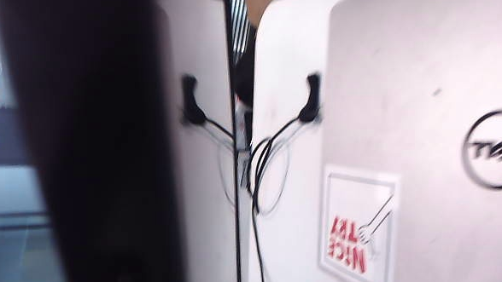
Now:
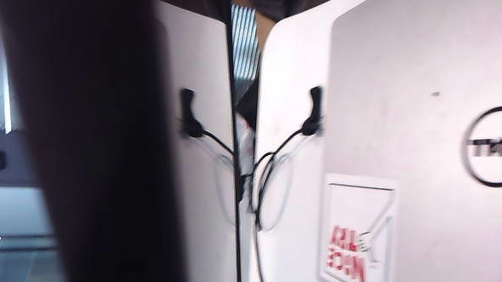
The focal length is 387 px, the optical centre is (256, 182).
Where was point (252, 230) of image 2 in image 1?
[250, 210]
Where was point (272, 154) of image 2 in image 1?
[269, 140]
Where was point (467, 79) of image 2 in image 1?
[469, 80]
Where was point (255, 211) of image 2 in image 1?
[253, 195]
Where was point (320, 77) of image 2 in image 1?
[318, 63]
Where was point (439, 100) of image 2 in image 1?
[439, 98]
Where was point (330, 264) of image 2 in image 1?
[331, 254]
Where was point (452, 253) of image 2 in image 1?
[451, 250]
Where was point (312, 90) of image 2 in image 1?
[309, 77]
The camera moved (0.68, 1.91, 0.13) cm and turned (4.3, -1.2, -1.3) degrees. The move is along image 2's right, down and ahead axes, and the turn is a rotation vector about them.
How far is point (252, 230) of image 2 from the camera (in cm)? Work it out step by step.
Same point in image 1: (250, 210)
Lens distortion: small
With the camera's turn undone = (250, 210) rotated by (-4.3, 1.2, 1.3) degrees = (257, 239)
Shift in y = 239 - 230 = 9 px, too small to triangulate
Estimated depth ~ 54.3 cm
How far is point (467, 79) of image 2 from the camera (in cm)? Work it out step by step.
Same point in image 1: (469, 80)
Lens distortion: small
With the camera's turn undone = (469, 80) rotated by (-4.3, 1.2, 1.3) degrees = (478, 114)
Shift in y = 114 - 79 = 35 px
Pixels from centre = 114 - 182 = -68 px
Depth = (focal length * move down - pixels from centre * move ahead) / shift = (387 * 1.91 - (-68) * 0.13) / 35 = (739.17 - (-8.84)) / 35 = 748.01 / 35 = 21.4 cm
